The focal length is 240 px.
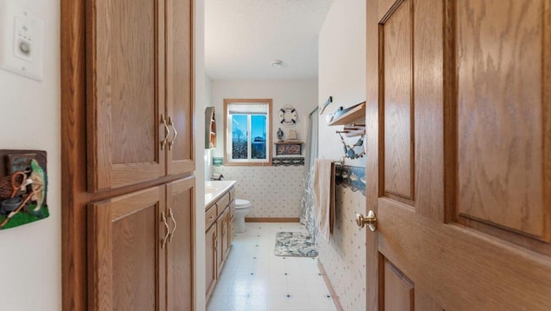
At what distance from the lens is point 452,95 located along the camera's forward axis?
0.54 meters

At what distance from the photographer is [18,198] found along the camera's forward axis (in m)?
0.40

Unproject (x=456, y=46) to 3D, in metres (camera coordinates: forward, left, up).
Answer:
(0.53, -0.40, 0.24)

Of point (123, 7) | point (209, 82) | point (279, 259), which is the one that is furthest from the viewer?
point (209, 82)

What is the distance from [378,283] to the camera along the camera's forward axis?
2.89ft

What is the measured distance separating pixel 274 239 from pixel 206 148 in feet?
5.35

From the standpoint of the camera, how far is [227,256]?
2812 mm

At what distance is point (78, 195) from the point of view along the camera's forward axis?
1.70ft

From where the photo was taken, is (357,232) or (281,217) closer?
(357,232)

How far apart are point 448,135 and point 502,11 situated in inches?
9.6

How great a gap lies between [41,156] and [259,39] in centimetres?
269

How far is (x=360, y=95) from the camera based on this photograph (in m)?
1.43

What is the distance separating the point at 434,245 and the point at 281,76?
3.81 meters

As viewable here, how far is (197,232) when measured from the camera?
1.39 m

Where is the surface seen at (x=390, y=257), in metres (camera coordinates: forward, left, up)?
(0.80, -0.38, -0.34)

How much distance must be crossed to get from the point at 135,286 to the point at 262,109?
3852 millimetres

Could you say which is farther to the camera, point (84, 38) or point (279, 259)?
point (279, 259)

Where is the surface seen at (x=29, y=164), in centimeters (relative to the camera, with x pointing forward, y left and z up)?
(42, 43, -2)

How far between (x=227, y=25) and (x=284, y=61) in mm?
1131

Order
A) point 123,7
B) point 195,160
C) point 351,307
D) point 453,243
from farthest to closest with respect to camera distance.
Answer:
1. point 351,307
2. point 195,160
3. point 123,7
4. point 453,243

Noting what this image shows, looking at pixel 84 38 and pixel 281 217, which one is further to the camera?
pixel 281 217

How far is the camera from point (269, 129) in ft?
14.0

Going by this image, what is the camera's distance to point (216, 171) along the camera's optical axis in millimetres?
4276
